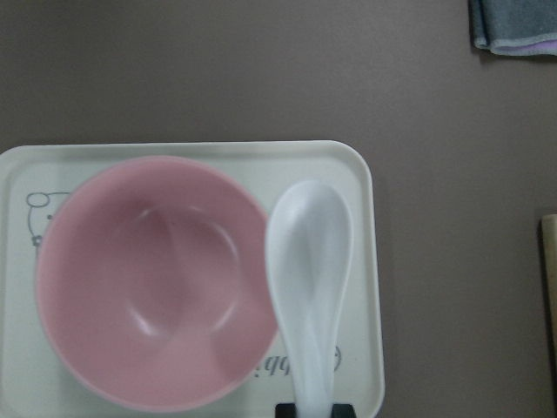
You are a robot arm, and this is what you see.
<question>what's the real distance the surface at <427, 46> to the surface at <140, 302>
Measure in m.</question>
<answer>0.307 m</answer>
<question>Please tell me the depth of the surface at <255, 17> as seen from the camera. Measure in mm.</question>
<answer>346 mm</answer>
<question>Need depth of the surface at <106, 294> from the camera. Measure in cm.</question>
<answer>25.5 cm</answer>
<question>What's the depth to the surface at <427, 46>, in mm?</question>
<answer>344 mm</answer>
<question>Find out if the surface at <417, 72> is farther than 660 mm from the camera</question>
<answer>nope</answer>
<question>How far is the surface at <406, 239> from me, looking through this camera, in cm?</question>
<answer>32.2 cm</answer>
